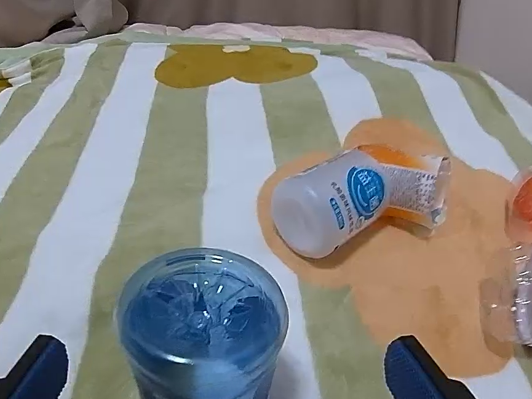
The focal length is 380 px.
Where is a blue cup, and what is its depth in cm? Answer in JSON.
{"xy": [203, 351], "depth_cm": 11.8}
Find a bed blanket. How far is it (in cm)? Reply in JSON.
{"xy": [74, 193], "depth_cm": 31.6}
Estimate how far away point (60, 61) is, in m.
0.55
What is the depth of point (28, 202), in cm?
31.1
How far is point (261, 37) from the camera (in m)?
0.68
